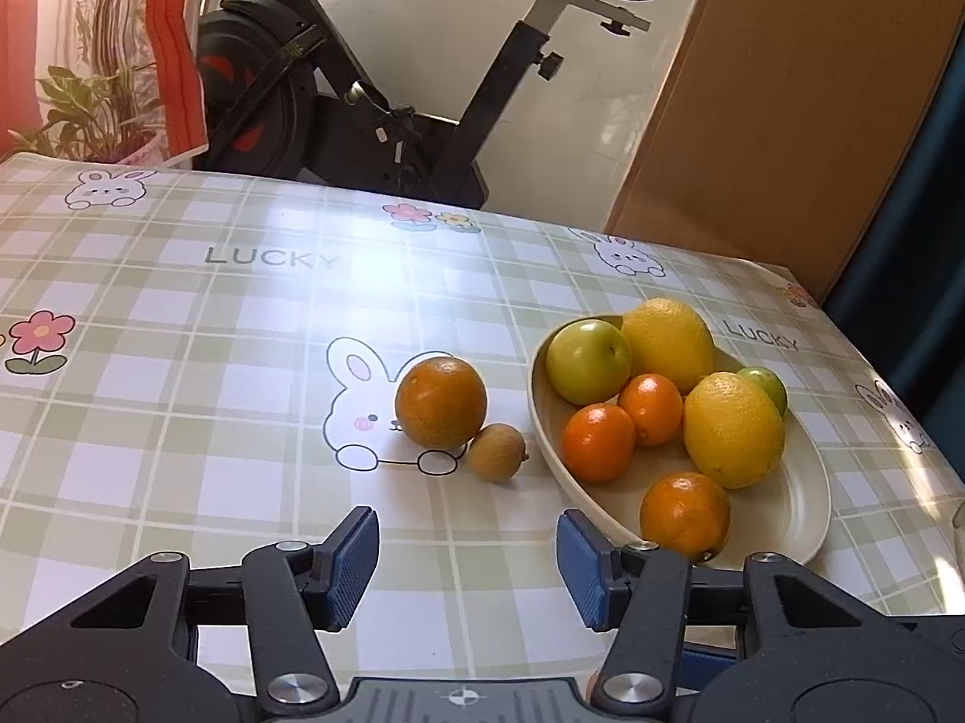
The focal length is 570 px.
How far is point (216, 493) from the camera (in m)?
0.220
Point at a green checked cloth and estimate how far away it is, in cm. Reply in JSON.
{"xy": [110, 368], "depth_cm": 24.9}
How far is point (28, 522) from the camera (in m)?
0.178
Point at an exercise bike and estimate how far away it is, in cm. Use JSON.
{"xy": [262, 48], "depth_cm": 94.9}
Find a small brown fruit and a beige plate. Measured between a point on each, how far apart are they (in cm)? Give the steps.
Small brown fruit: pixel (499, 450), depth ≈ 25.3 cm
Beige plate: pixel (783, 516), depth ≈ 28.2 cm
Gap in the image plane ≈ 17.2 cm
Depth gap = 28.2 − 25.3 = 2.9 cm
Total distance = √(gap in the image plane² + depth gap²) = √(17.2² + 2.9²) = 17.4 cm
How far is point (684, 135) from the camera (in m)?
0.595
